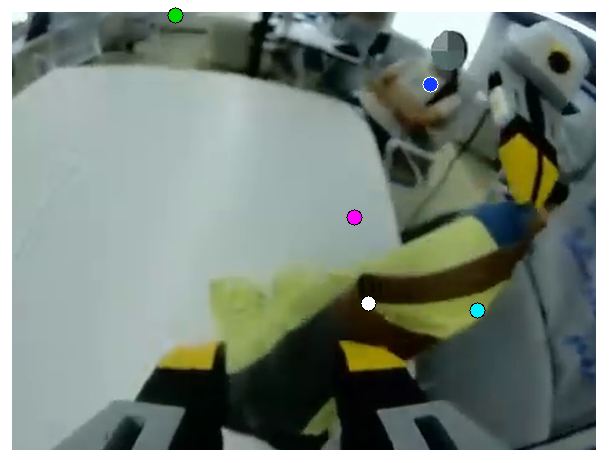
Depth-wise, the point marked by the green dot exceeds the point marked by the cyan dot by 296.3 centimetres.
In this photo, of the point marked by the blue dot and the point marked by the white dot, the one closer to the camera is the point marked by the white dot.
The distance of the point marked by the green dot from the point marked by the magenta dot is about 515.4 centimetres.
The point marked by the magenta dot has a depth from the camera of 43.2 centimetres.
